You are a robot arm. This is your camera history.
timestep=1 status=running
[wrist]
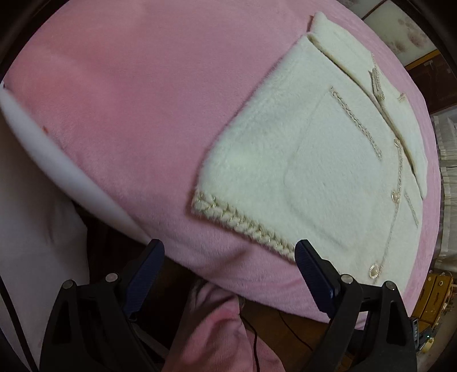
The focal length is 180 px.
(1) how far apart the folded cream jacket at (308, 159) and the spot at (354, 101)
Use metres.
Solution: 0.193 meters
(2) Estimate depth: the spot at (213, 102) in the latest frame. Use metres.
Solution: 0.171 meters
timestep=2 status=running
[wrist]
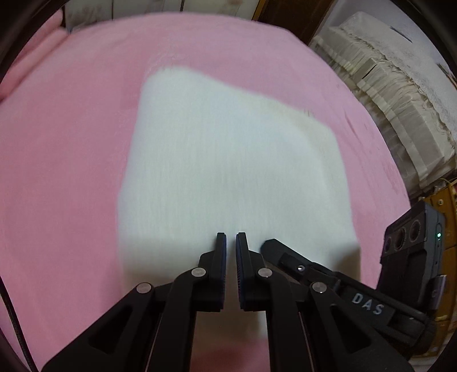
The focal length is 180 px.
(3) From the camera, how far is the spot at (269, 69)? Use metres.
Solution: 0.409 meters
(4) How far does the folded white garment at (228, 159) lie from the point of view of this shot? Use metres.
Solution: 0.235 meters
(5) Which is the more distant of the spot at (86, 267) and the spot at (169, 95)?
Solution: The spot at (169, 95)
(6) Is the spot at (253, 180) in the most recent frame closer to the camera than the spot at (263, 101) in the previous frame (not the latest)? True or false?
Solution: False
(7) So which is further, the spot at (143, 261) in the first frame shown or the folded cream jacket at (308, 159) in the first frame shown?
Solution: The folded cream jacket at (308, 159) in the first frame shown
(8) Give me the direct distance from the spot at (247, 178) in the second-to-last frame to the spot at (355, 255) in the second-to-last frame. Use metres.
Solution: 0.219 meters
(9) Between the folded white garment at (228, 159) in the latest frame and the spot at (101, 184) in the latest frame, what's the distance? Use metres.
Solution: 0.181 meters
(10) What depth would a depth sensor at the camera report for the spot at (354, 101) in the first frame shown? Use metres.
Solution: 0.226 meters
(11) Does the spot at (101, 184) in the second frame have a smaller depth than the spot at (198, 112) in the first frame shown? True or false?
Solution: False
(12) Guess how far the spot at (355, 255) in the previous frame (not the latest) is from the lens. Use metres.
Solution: 0.211 meters
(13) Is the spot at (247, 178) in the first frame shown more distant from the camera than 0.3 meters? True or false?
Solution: False
